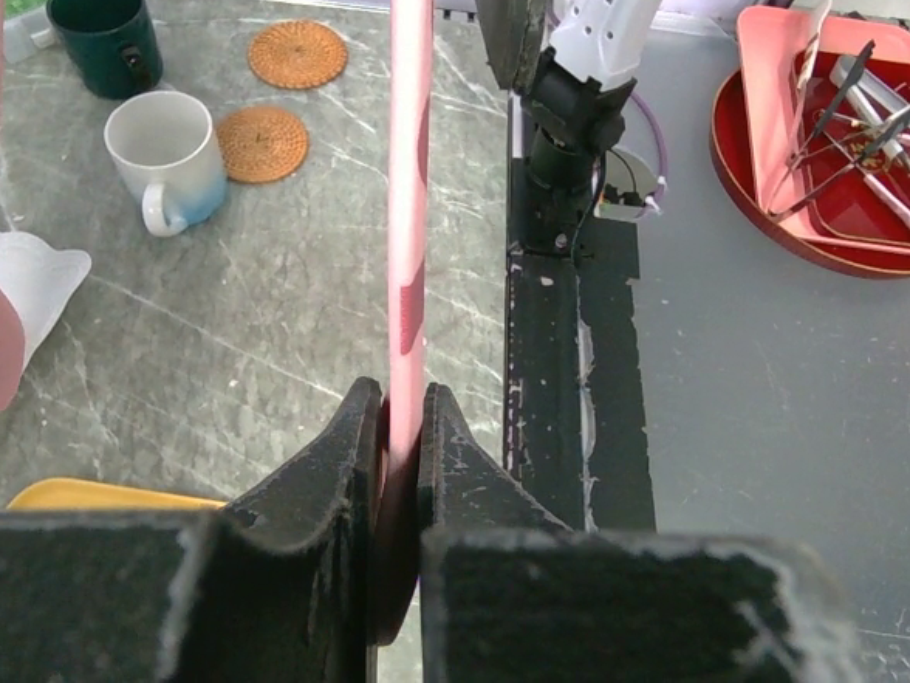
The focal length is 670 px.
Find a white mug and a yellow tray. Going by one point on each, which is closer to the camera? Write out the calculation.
White mug: pixel (158, 137), depth ≈ 59.0 cm
Yellow tray: pixel (59, 493), depth ≈ 49.1 cm
Comparison: 49.1 < 59.0
Closer: yellow tray
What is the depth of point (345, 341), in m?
0.575
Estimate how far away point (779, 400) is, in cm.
58.1
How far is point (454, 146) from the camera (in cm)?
69.4
